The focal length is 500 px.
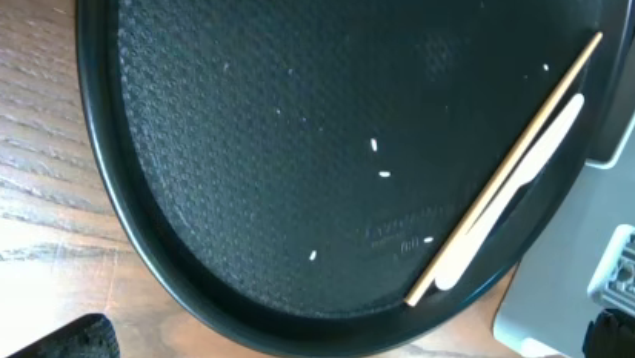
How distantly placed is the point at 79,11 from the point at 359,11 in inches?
4.80

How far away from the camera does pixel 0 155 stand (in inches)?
6.98

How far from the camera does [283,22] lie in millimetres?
211

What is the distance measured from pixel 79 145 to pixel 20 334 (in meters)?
0.079

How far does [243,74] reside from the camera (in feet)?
0.688

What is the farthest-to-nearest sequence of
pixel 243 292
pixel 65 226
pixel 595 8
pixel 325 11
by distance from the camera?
pixel 595 8
pixel 243 292
pixel 325 11
pixel 65 226

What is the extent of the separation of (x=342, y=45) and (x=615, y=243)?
274mm

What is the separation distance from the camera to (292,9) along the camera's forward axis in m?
0.212

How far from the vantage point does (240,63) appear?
20.7 cm

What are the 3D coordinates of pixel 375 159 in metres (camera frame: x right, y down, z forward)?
(0.032, -0.011, 0.270)

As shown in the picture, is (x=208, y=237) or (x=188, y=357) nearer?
(x=208, y=237)

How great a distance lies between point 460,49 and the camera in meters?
0.277

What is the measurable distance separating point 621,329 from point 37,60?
0.183 m

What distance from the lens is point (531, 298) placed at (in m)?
0.398

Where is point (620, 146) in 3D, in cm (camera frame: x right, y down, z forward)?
(23.3, -2.5, 36.6)

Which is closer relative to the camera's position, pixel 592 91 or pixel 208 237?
pixel 208 237

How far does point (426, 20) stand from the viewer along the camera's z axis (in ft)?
0.838

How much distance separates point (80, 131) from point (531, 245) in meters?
0.312

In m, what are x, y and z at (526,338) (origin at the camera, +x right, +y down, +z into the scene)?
(0.171, 0.130, 0.399)

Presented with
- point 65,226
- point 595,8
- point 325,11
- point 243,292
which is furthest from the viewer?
point 595,8

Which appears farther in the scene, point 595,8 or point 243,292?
point 595,8

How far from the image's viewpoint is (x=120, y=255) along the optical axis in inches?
8.47

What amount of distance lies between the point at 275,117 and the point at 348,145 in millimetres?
47
